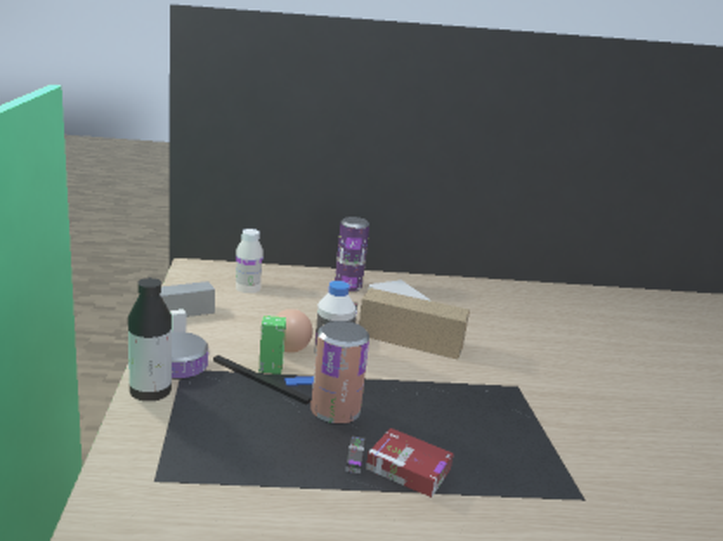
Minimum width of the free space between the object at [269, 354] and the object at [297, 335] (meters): 0.015
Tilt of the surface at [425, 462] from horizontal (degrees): 0
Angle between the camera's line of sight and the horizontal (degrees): 22
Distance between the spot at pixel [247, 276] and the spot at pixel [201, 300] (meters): 0.122
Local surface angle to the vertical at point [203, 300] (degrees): 1
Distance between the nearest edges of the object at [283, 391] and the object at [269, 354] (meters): 0.011
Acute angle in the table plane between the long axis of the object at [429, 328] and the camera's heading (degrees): 76
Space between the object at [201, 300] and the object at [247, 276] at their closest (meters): 0.082
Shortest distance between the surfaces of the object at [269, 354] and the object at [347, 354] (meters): 0.081
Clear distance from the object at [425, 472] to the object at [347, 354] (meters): 0.056
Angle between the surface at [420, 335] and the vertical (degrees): 0
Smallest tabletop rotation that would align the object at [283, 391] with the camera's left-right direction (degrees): 31
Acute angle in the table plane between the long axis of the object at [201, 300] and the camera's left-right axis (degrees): 31
